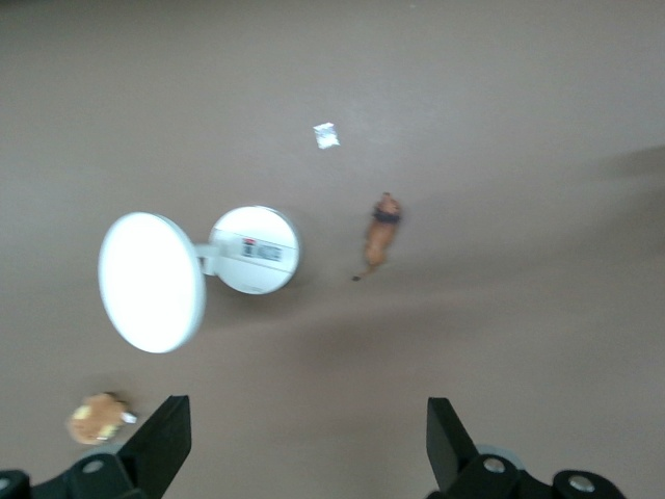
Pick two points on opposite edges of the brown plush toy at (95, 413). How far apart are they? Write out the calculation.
Actual span ≈ 7.1 cm
Edge pixels: (85, 399), (112, 438)
Span in the image = √((112 - 85)² + (438 - 399)²) = 47 px
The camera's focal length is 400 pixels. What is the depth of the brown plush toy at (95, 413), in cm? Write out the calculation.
Depth = focal length × actual span / span in the image = 400 × 7.1 / 47 = 60.4 cm
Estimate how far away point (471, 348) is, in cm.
56.7
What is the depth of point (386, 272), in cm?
55.8
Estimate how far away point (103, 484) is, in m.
0.096
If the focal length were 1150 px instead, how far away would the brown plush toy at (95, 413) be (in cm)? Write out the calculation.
Depth = focal length × actual span / span in the image = 1150 × 7.1 / 47 = 173.7 cm
